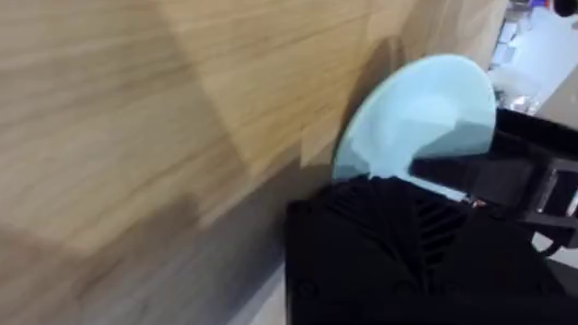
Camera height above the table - 64 mm
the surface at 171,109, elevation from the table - 0 mm
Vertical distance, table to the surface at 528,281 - 82 mm
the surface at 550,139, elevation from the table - 94 mm
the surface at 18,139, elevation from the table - 0 mm
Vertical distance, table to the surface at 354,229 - 36 mm
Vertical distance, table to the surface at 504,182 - 74 mm
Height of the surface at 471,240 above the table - 66 mm
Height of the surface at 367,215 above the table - 36 mm
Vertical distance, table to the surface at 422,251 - 55 mm
